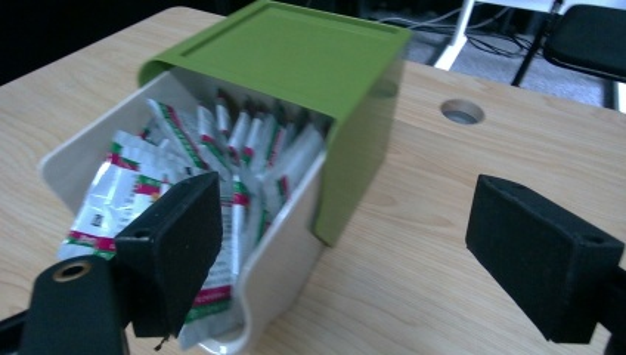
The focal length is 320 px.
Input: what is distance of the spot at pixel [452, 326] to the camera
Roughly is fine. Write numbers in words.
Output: twenty-two centimetres
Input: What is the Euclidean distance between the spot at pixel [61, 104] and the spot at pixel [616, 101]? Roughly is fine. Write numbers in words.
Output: one hundred ninety-six centimetres
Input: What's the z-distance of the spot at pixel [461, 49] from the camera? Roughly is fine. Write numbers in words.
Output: one hundred seventy-three centimetres
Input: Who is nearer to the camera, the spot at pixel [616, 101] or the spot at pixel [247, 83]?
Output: the spot at pixel [247, 83]
